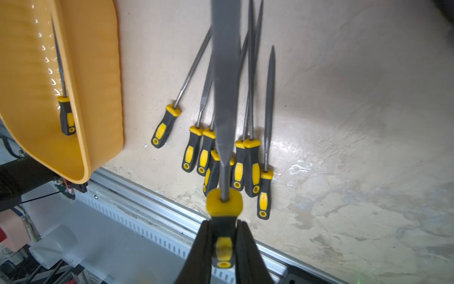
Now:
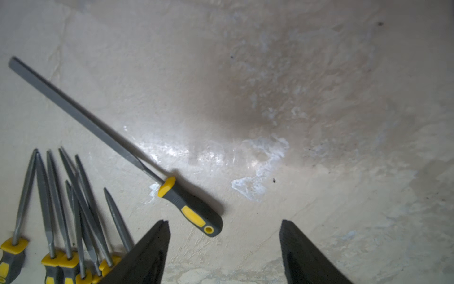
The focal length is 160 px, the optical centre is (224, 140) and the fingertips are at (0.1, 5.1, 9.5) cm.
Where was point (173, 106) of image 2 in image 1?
out of view
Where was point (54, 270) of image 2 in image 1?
[196, 140]
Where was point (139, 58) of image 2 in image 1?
out of view
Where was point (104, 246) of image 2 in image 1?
[250, 119]
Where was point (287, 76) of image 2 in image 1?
out of view
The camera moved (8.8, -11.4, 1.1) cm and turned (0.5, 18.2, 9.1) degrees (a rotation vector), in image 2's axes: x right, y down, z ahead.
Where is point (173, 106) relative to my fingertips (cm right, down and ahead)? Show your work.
In image 1: out of view, so can't triangulate
Depth by eye ~ 10.9 cm
Right of the camera = (x - centre x) * depth / focal length = (173 - 224) * 10.9 / 160 = -3.5 cm
Down from the camera = (y - centre y) * depth / focal length = (106 - 140) * 10.9 / 160 = -2.3 cm
Offset = (right, down, depth) - fingertips = (-3.5, -2.3, 10.9) - (0.1, 5.1, 9.5) = (-3.6, -7.4, 1.4) cm
Would closing now pinch that exact spot? no
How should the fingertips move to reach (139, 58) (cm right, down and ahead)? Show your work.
In image 1: out of view, so can't triangulate
Depth by eye ~ 9.8 cm
Right of the camera ~ -5.2 cm
Down from the camera ~ -4.7 cm
Offset = (right, down, depth) - fingertips = (-5.2, -4.7, 9.8) - (0.1, 5.1, 9.5) = (-5.3, -9.8, 0.3) cm
Would closing now pinch that exact spot? no
